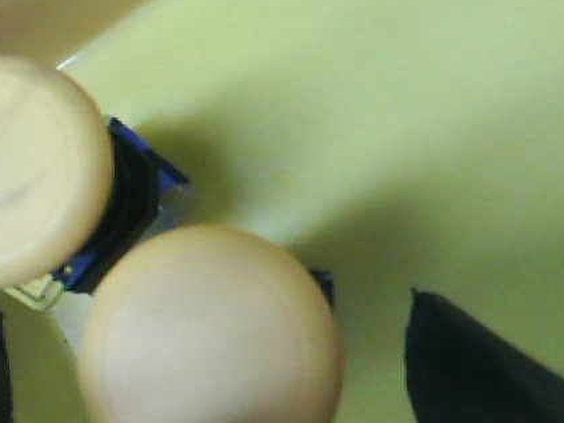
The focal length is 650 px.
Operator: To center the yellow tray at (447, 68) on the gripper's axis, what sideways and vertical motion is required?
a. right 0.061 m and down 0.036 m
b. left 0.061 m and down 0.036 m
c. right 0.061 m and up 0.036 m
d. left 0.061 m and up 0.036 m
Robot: c
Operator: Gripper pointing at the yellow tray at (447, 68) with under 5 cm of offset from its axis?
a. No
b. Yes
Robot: a
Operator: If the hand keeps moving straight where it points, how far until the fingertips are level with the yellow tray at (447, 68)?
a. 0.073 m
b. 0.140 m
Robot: a
